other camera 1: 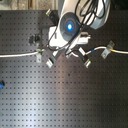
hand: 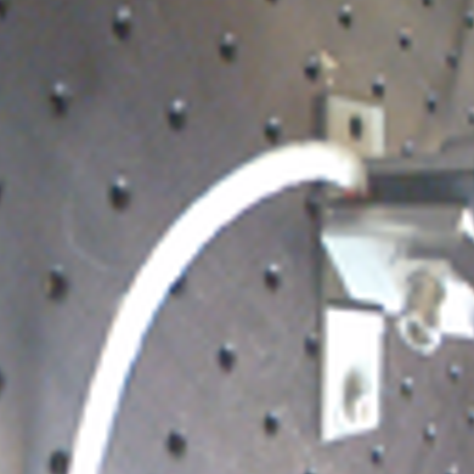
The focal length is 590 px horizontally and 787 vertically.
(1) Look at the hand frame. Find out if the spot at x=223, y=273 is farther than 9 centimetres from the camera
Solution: yes
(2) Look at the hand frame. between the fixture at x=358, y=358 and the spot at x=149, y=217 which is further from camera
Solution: the fixture at x=358, y=358
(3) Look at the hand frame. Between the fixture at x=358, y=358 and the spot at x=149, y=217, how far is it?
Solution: 8.8 centimetres
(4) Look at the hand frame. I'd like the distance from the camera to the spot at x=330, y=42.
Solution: 20.2 centimetres
